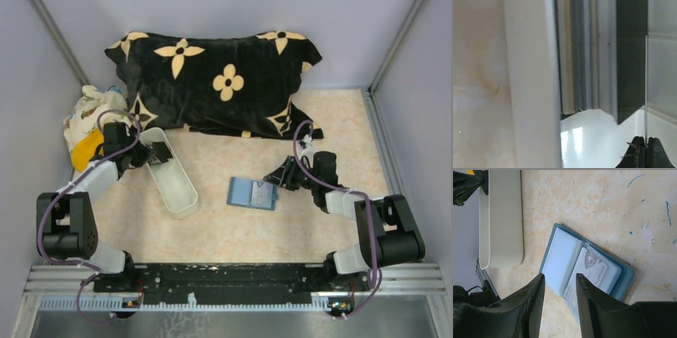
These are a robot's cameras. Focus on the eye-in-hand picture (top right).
(1) So how far away from us is the white tray seen at (531, 76) in this picture?
A: 5.9 cm B: 25.2 cm C: 15.5 cm D: 9.5 cm
Solution: C
(2) So how far away from us is the thin card seen at (646, 76) in this picture?
A: 5.7 cm B: 2.9 cm C: 21.8 cm D: 11.1 cm
Solution: C
(3) So how far away from us is the spot at (511, 63) in this picture?
A: 64.1 cm B: 9.8 cm C: 18.3 cm D: 34.3 cm
Solution: C
(4) So how far away from us is the spot at (492, 150) in this picture?
A: 20.4 cm B: 12.0 cm
Solution: A
(5) So how far away from us is the spot at (582, 150) in this picture?
A: 105.1 cm B: 48.9 cm C: 22.8 cm
Solution: C
(6) So how far away from us is the spot at (539, 25) in this picture?
A: 8.6 cm B: 13.9 cm
Solution: B
